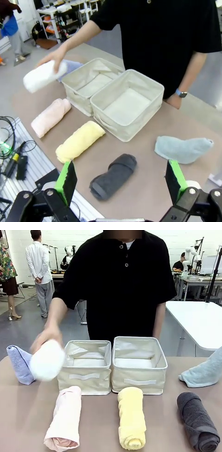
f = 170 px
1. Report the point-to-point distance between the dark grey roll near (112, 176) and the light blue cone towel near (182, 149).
~27.1 cm
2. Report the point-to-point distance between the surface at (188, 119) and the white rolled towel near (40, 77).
~70.5 cm
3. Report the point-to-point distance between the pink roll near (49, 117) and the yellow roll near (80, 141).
~21.7 cm
